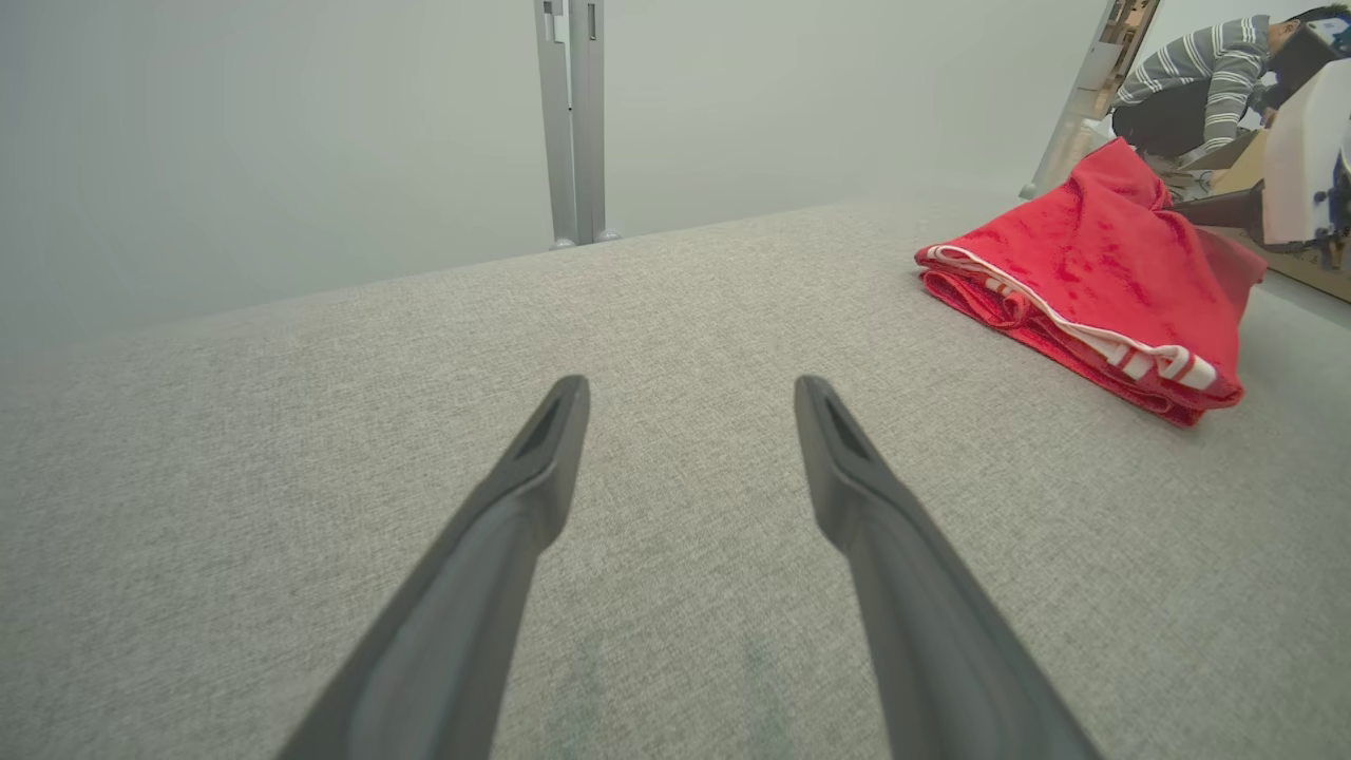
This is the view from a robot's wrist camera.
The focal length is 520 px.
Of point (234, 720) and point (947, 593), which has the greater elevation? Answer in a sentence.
Point (947, 593) is higher.
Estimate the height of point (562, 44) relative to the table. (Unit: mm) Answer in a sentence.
Its height is 82 mm.
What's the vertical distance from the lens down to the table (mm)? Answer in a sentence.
The camera is at 155 mm.
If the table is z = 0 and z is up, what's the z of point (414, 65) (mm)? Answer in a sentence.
Its height is 64 mm.
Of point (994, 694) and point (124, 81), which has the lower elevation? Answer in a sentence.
It's point (124, 81).
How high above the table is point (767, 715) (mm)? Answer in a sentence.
It's 0 mm up.
